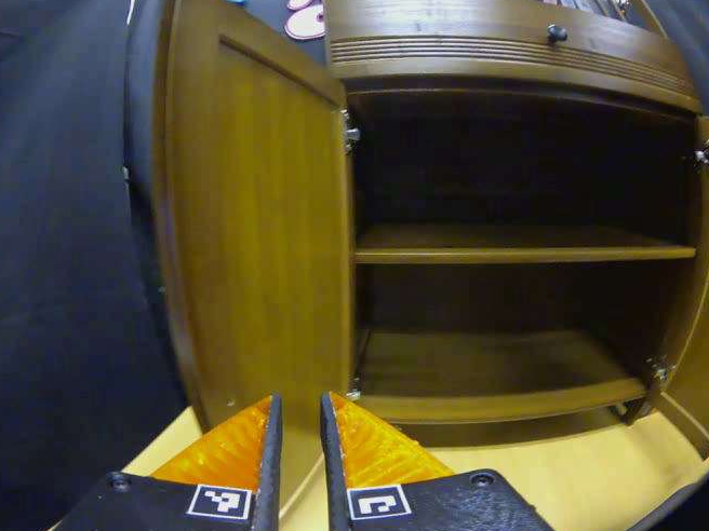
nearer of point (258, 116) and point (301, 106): point (258, 116)
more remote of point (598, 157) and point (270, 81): point (598, 157)
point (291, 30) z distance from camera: 633 mm
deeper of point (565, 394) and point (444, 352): point (444, 352)
